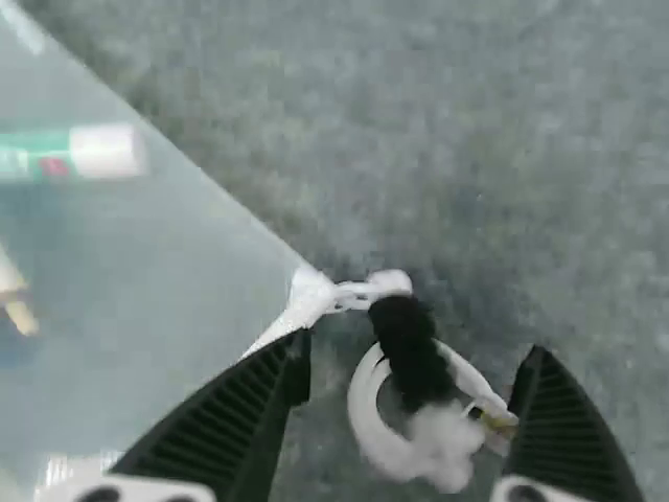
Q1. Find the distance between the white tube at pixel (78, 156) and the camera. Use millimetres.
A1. Looks like 172 millimetres.

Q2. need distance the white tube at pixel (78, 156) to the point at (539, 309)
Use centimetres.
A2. About 18 centimetres.

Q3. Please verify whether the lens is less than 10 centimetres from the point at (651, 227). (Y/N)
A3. N

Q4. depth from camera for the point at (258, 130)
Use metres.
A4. It's roughly 0.20 metres from the lens.

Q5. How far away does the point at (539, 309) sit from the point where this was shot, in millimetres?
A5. 186 millimetres or so.

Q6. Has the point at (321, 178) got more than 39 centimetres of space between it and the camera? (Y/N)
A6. N

